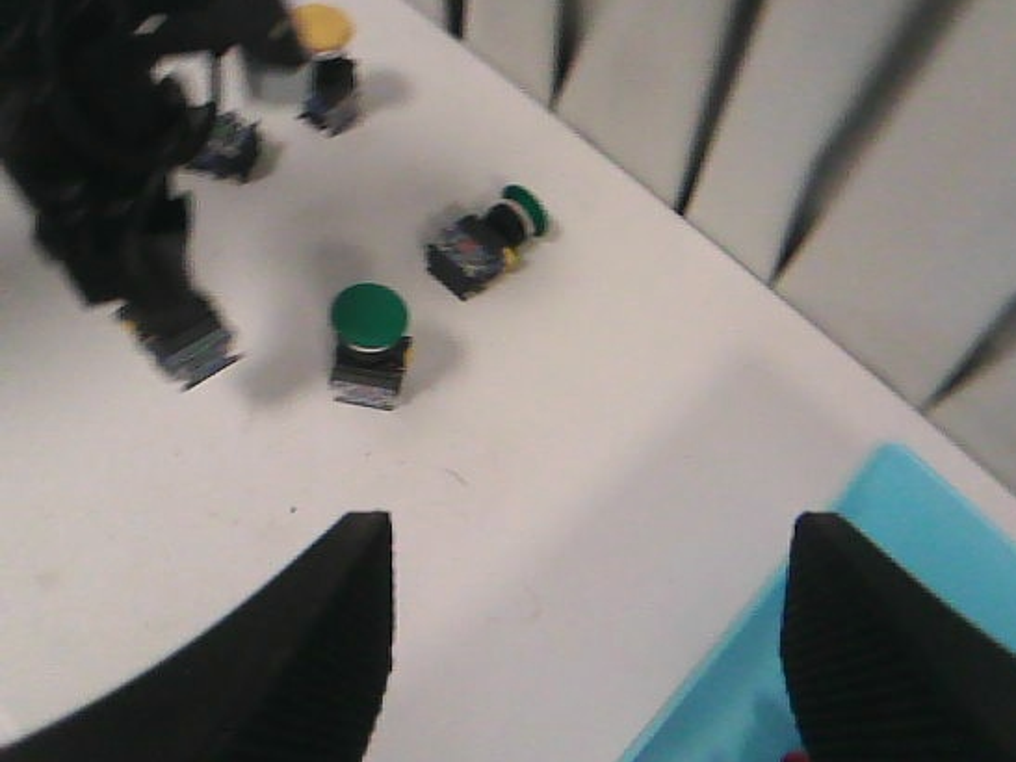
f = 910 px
| depth reading for the green button seen at <368, 315> | 461 millimetres |
| the yellow button seen at <324, 26> z-depth | 555 millimetres |
| breadth of the green button seen at <368, 315> | 37 millimetres |
